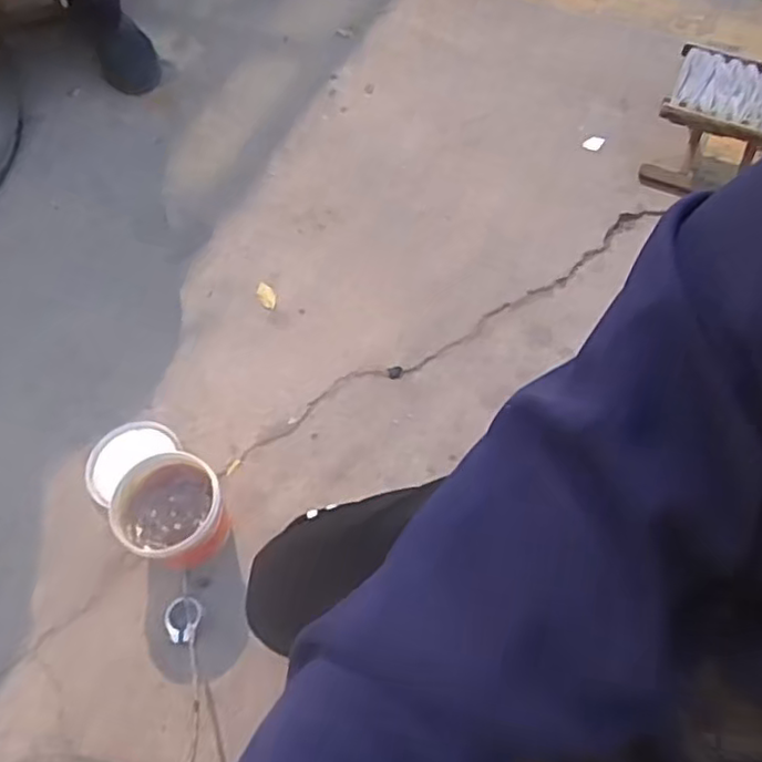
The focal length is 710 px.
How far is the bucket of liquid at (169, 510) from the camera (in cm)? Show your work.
Edges: (107, 513), (228, 513)
Physical span ≈ 15.1 cm
Span in pixels = 228 - 107 = 121 px
Distance = focal length · physical span / span in pixels = 710 · 15.1 / 121 = 88.6 cm
